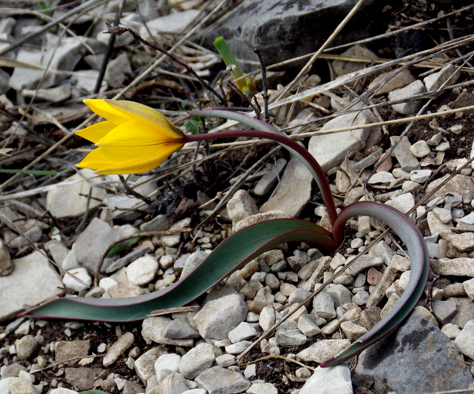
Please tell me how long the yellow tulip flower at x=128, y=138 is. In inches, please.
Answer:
1.5in.
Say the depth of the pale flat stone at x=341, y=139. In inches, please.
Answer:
12.6in.
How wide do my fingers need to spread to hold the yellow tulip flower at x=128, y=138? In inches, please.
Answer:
1.0in.
